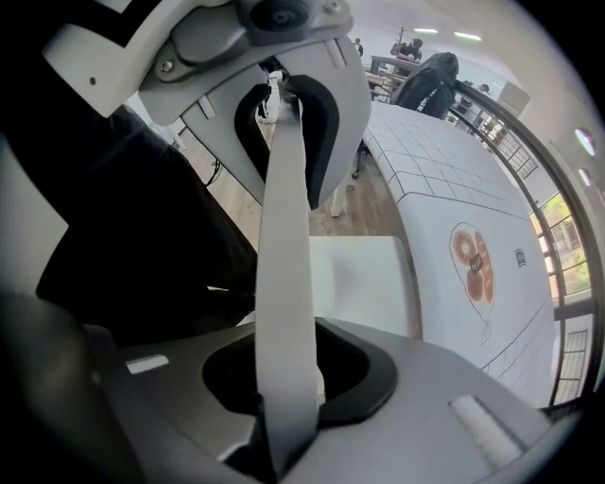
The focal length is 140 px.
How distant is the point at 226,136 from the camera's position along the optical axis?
0.207 feet

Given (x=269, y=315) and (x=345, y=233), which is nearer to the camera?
(x=269, y=315)

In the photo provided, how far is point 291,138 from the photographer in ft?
0.288

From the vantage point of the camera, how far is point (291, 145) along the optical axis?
0.086 metres

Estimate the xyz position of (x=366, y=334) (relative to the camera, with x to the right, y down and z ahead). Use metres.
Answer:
(0.036, 0.050, 0.069)

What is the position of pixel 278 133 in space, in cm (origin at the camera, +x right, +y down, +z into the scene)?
(-1.8, -8.1, 8.8)

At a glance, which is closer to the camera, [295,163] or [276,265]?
[276,265]

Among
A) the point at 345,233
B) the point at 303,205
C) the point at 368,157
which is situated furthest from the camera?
the point at 368,157

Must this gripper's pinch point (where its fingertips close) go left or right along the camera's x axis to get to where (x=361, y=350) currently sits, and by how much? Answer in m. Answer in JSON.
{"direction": "right", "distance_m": 0.034}

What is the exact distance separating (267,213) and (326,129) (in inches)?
2.34

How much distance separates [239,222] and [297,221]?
112.1cm

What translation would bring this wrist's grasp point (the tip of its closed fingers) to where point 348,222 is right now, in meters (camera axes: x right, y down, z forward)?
(0.340, -0.213, 0.893)

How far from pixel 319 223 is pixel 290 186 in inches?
37.45

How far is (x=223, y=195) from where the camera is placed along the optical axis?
1180 mm

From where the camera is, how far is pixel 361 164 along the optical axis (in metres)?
1.243

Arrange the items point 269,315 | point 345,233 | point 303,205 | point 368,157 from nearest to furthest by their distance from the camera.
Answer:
1. point 269,315
2. point 303,205
3. point 345,233
4. point 368,157

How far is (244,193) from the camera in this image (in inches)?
46.67

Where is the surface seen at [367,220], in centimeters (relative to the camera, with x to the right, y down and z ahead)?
(48.1, -17.8, 100.0)

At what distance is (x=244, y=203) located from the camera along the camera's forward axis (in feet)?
3.727

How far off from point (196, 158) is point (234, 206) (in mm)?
1258

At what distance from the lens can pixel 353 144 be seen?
7.5cm

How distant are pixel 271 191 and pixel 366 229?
3.361 ft

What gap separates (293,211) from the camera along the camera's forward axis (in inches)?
2.67

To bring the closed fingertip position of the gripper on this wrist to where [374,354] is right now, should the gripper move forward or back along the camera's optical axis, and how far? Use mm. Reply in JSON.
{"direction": "back", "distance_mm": 59}

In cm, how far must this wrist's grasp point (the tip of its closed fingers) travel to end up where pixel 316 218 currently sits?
95.7
